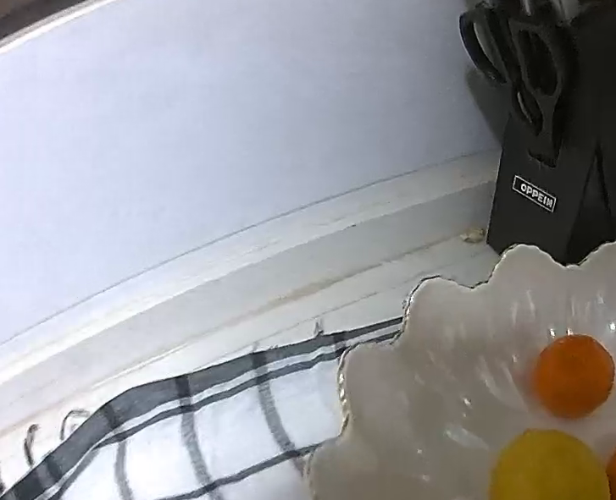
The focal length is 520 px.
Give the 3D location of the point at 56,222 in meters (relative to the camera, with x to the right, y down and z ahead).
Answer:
(-0.168, -0.027, 0.322)

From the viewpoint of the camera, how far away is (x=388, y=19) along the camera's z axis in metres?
0.327

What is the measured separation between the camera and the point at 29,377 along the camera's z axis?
347mm

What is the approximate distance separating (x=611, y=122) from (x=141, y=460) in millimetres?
357

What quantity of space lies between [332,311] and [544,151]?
0.187m

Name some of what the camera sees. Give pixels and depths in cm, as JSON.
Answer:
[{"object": "black knife block", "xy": [596, 119], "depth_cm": 26.5}, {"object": "yellow lemon", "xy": [549, 496], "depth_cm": 17.8}, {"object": "white table", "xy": [226, 344], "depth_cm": 37.0}]

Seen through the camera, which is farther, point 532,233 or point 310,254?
point 310,254

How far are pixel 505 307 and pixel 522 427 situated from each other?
69 mm

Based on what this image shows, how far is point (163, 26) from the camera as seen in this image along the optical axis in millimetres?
286

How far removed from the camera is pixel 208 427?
312mm

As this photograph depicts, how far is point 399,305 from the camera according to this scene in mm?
371

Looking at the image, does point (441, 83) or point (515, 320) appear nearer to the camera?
point (515, 320)

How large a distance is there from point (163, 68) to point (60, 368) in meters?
0.220

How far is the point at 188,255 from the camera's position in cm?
37.1

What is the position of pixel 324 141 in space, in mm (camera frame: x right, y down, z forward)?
(10, -77, 364)

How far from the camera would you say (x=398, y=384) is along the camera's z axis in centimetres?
25.1

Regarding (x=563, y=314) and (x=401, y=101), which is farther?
(x=401, y=101)

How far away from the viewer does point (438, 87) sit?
367 mm
